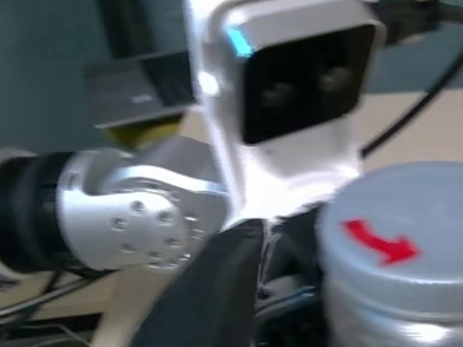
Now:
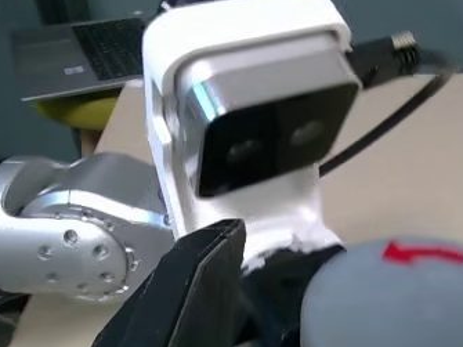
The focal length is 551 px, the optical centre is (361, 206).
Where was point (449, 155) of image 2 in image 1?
out of view
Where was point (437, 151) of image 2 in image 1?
out of view
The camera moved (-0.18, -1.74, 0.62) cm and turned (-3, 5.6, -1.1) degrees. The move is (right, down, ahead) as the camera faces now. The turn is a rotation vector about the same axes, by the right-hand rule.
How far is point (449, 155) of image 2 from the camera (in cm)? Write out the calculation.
In image 1: out of view, so can't triangulate
Depth ≈ 52.6 cm
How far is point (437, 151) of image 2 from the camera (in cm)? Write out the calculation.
In image 1: out of view, so can't triangulate
Depth ≈ 53.2 cm
